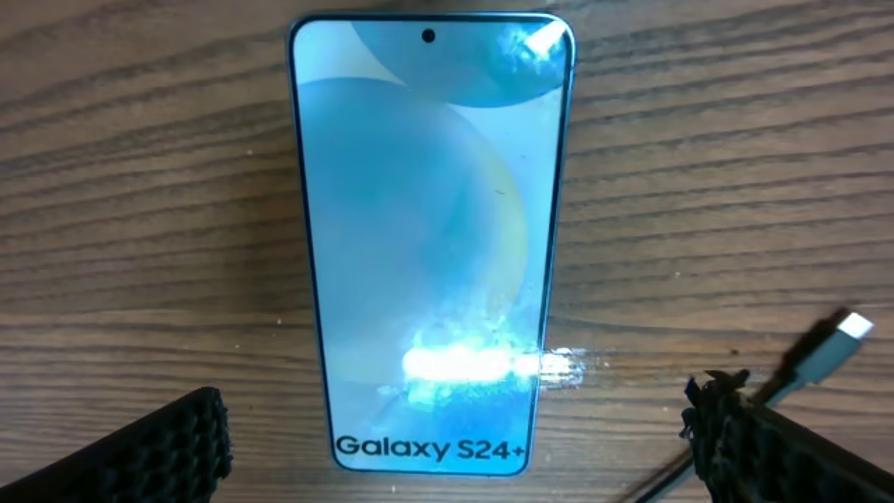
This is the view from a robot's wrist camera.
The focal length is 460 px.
<question>If I wanted my jaws lined up with the connector at x=849, y=331, how far would I slide sideways? I need it in cm. No need to be exact.</question>
<answer>The sideways correction needed to align the end effector with the connector at x=849, y=331 is 14 cm to the right.</answer>
<question>What's the along-axis gap between the gripper tips and the connector at x=849, y=331? I need it in cm. No need to be exact.</question>
<answer>In the pointing direction, the distance still to close between the jaws and the connector at x=849, y=331 is 5 cm.</answer>
